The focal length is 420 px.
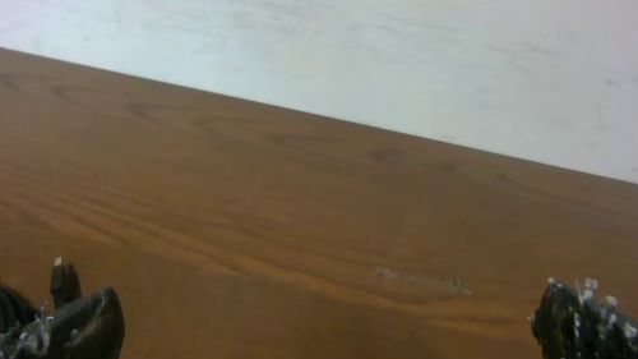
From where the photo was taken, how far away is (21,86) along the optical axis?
0.55 m

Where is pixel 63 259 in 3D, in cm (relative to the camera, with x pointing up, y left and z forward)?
(-6.1, 19.5, 31.6)

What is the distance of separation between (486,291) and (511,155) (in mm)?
312

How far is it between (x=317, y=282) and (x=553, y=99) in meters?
0.43

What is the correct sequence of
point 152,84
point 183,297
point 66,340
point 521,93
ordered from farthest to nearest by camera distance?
point 152,84
point 521,93
point 183,297
point 66,340

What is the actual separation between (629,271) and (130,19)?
70.1 centimetres

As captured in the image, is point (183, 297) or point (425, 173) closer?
point (183, 297)

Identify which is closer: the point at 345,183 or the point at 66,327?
the point at 66,327

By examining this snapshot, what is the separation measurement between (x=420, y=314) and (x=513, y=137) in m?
0.38

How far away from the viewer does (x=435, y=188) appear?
489 millimetres

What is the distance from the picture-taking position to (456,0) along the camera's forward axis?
0.52 m

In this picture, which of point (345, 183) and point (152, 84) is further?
point (152, 84)

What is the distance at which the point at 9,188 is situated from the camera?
0.38 meters

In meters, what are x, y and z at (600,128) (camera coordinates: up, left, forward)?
(0.070, -0.388, 0.563)

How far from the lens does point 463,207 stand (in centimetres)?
46.2

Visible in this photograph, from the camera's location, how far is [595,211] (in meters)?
0.50

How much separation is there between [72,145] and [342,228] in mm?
309

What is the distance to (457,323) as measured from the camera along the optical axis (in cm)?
32.0

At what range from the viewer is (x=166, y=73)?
0.64 m

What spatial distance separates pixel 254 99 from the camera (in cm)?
63.4

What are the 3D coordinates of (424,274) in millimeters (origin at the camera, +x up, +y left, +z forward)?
(-83, -92, 362)

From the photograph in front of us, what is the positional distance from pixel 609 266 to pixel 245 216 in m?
0.36

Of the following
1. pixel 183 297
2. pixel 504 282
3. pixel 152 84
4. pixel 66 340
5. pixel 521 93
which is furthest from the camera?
pixel 152 84
